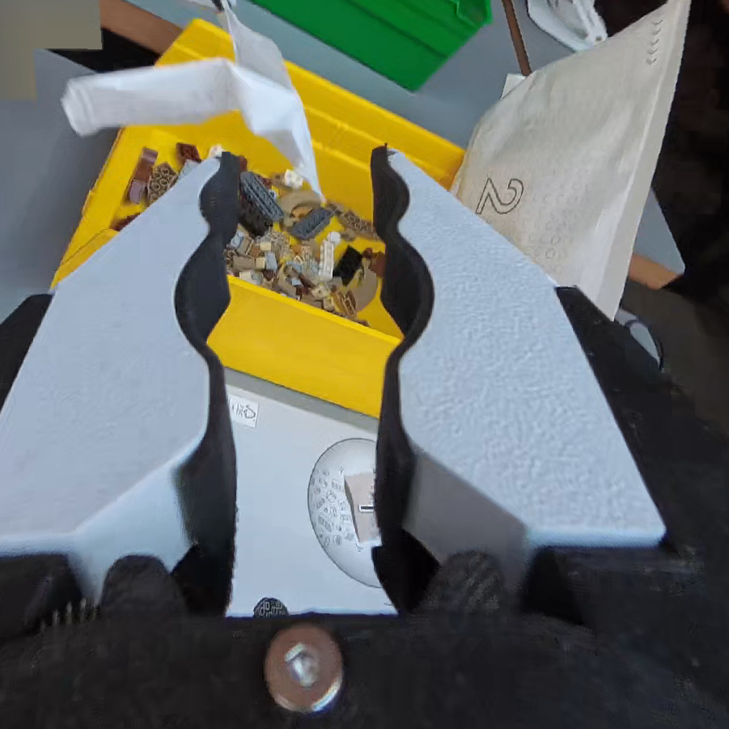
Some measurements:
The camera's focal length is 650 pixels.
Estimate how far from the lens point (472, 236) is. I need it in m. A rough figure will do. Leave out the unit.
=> 0.10
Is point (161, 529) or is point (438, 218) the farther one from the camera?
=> point (438, 218)
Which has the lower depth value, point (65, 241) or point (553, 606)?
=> point (553, 606)
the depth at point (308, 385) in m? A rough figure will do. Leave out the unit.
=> 0.44
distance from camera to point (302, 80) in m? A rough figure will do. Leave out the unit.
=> 0.45
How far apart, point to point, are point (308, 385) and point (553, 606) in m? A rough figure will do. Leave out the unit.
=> 0.37
